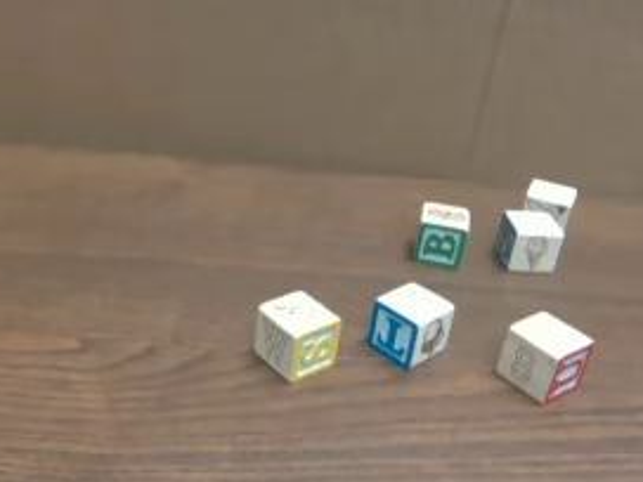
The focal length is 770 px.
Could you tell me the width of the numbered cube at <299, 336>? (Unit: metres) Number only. 0.048
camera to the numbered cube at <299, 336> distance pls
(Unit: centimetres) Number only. 37.2
